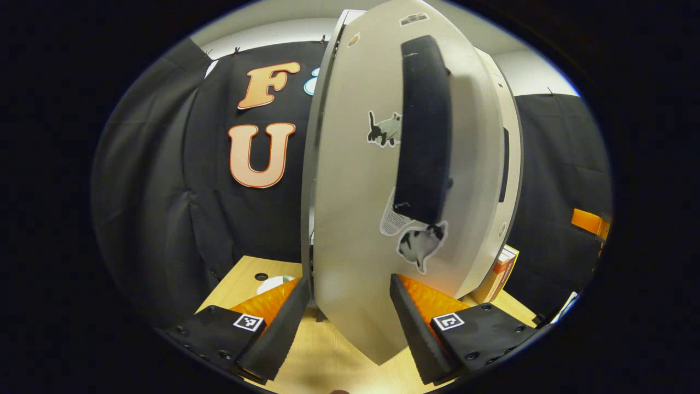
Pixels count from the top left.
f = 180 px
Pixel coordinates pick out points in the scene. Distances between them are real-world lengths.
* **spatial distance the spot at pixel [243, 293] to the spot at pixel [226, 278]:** 12 centimetres
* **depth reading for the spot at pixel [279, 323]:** 7 centimetres
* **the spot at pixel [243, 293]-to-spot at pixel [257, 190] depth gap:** 25 centimetres
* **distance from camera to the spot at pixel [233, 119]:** 60 centimetres
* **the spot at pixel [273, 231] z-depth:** 75 centimetres
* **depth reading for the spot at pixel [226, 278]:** 50 centimetres
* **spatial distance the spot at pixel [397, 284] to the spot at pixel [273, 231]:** 75 centimetres
